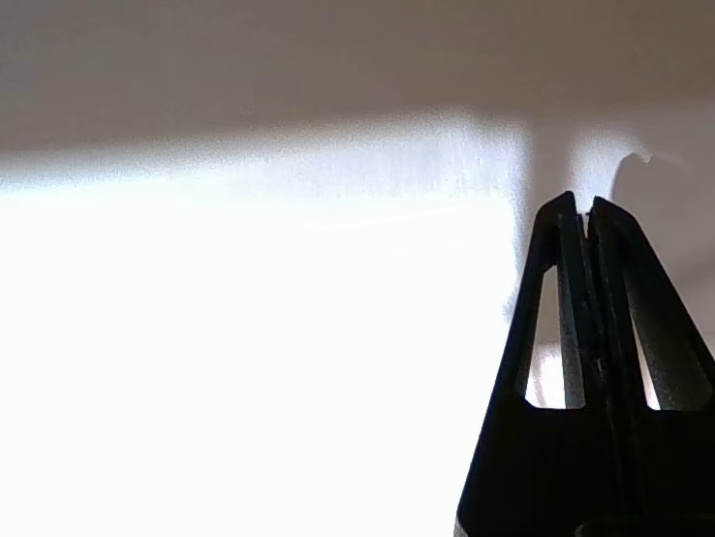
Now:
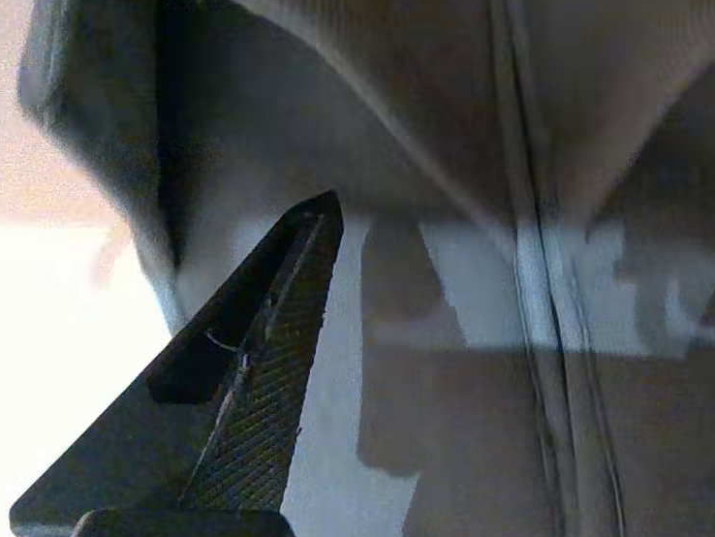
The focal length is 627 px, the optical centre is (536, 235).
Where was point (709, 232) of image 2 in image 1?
out of view
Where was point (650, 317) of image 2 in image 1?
out of view
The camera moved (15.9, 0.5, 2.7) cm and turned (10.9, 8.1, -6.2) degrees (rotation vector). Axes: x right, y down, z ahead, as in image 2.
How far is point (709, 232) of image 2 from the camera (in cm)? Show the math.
Match in image 1: out of view, so can't triangulate
Estimated depth ≈ 15.4 cm
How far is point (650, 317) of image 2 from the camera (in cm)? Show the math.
Match in image 1: out of view, so can't triangulate
Estimated depth ≈ 15.0 cm
